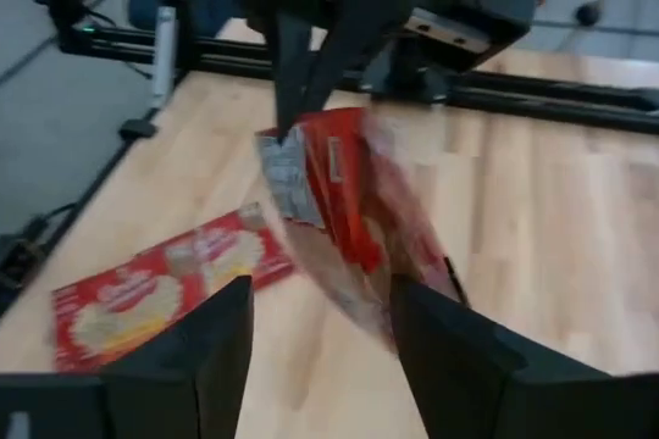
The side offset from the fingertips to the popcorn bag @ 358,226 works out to 1.1 cm right.
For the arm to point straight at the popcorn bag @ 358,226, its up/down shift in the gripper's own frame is 1.2 cm up.
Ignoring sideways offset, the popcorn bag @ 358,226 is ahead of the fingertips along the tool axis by 1.8 cm.
